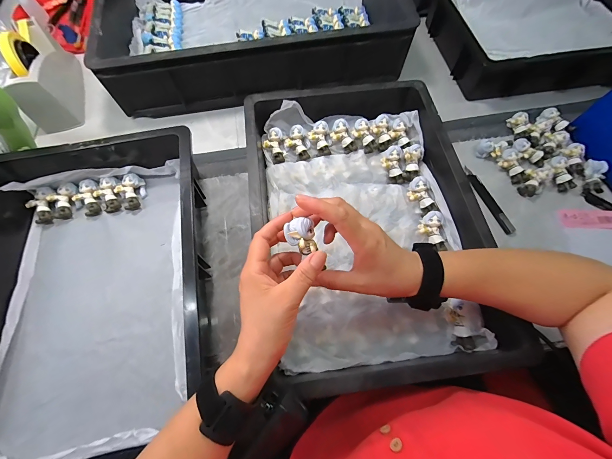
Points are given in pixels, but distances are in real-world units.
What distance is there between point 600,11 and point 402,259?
2.412ft

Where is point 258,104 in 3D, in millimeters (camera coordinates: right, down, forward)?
(-80, -210, 455)

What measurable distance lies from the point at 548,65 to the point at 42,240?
0.938 meters

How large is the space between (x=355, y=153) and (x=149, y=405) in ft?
1.583

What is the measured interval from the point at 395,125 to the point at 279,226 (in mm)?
338

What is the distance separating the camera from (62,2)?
2.164 ft

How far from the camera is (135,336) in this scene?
37.0 cm

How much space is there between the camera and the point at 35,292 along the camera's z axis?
0.392 metres

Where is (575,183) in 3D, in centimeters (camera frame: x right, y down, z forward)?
(44.9, -7.7, 44.8)

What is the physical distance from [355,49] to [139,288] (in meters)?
0.563

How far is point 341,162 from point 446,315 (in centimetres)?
28.6

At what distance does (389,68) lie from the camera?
1.847ft

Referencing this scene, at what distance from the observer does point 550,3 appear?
576mm

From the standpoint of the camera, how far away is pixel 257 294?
0.233 metres

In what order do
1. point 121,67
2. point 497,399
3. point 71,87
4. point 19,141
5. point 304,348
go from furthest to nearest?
point 71,87 → point 121,67 → point 19,141 → point 304,348 → point 497,399

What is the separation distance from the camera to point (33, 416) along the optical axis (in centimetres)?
34.4

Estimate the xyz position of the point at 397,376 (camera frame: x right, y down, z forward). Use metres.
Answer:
(0.098, 0.157, 0.288)

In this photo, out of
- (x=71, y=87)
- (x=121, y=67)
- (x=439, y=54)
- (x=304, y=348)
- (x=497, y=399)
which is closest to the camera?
(x=497, y=399)

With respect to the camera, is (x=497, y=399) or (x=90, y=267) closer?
(x=497, y=399)

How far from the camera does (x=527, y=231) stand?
0.435m

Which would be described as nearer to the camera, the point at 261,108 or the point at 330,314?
the point at 330,314

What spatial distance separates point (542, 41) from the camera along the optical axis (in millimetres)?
558
